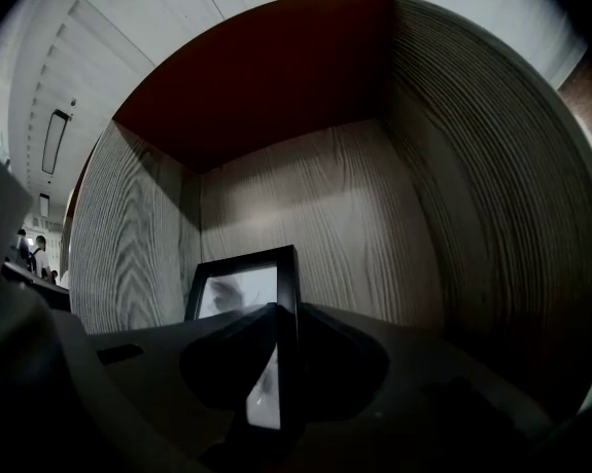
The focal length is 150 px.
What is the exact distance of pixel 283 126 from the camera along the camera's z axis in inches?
5.60

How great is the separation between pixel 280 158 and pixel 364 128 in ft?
0.338

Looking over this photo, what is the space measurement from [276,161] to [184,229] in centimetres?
12.9

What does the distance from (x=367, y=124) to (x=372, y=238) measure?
0.423 ft

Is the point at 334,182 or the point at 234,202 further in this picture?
the point at 234,202

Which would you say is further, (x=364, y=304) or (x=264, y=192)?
(x=264, y=192)

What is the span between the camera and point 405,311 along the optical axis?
4.57 inches

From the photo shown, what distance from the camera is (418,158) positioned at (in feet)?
0.343

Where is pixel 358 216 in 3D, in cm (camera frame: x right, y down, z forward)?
(5.8, -1.8, 13.7)

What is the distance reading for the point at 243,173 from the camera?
0.170m

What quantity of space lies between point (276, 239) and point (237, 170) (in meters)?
0.102

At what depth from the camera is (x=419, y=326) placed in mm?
110

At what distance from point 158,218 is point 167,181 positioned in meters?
0.045

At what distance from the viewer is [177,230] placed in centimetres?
14.0

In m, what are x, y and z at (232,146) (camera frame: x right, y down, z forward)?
(-0.073, -0.103, 0.153)

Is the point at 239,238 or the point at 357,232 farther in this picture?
the point at 239,238

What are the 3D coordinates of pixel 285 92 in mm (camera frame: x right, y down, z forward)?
(-8, -125, 103)

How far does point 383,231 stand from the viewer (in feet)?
0.426

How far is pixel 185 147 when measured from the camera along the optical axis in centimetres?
13.2

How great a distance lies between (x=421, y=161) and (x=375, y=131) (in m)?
0.070

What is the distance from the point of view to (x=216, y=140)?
5.42 inches
